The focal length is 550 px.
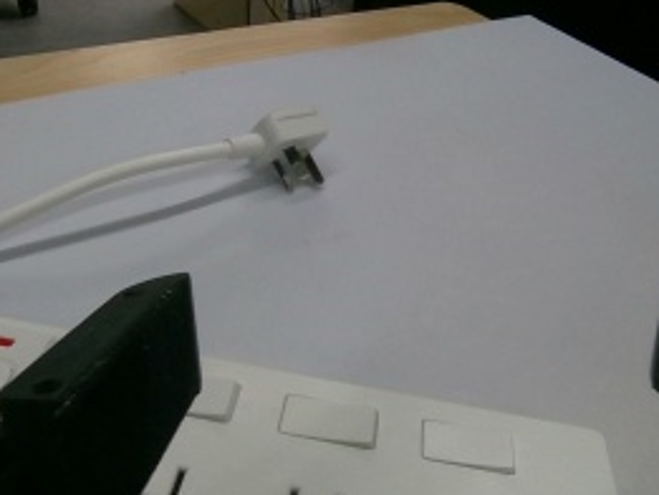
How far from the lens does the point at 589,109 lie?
1.383ft

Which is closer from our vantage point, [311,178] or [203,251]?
[203,251]

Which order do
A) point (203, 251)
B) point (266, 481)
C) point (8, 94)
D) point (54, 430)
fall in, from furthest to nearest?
point (8, 94), point (203, 251), point (266, 481), point (54, 430)

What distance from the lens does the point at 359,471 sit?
0.156 metres

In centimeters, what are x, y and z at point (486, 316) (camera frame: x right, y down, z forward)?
(7.1, 3.1, 24.2)

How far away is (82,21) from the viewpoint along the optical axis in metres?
1.740

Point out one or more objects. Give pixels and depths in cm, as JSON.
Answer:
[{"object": "flat white plastic power strip", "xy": [364, 493], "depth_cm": 15.1}, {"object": "white plug", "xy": [291, 140], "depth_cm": 27.2}]

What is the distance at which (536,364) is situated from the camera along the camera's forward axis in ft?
0.738

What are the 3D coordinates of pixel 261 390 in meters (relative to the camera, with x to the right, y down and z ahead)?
(-0.021, 0.045, 0.172)

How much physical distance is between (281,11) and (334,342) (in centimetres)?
151.4

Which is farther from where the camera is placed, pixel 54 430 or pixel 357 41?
pixel 357 41

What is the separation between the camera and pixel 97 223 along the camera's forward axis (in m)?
0.255

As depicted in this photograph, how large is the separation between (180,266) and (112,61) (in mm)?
224

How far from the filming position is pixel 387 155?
13.00 inches

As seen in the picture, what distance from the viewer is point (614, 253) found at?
0.950 feet

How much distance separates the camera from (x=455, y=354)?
0.733 feet

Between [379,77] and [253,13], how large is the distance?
4.129 feet
